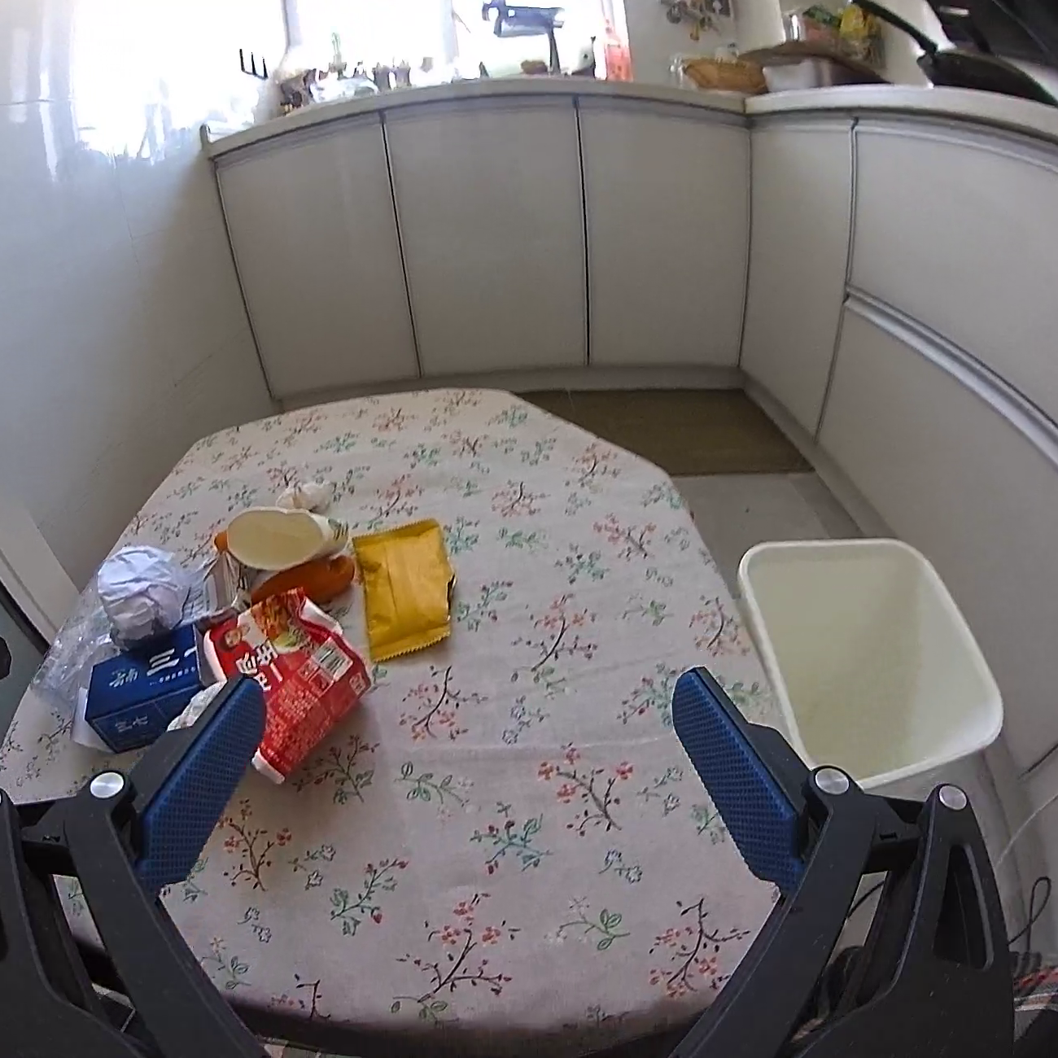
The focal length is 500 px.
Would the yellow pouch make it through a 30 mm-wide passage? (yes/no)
No
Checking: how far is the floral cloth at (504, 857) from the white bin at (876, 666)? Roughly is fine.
Approx. 439 mm
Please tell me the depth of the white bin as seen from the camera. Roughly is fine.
Approx. 387 mm
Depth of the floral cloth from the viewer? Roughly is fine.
Approx. 226 mm
